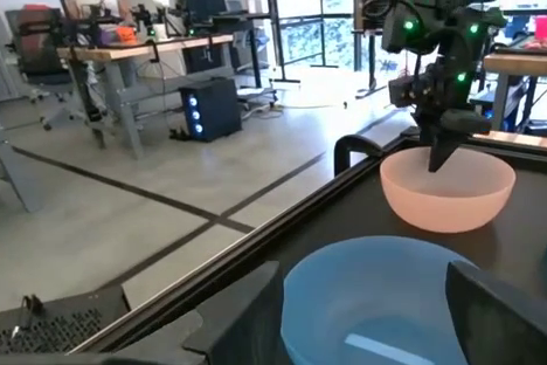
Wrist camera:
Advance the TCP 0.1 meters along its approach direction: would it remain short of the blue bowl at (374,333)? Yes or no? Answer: yes
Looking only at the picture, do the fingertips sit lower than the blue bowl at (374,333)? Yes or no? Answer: no
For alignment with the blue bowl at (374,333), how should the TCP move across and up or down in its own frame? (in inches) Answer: right: 1.2 inches, down: 6.4 inches
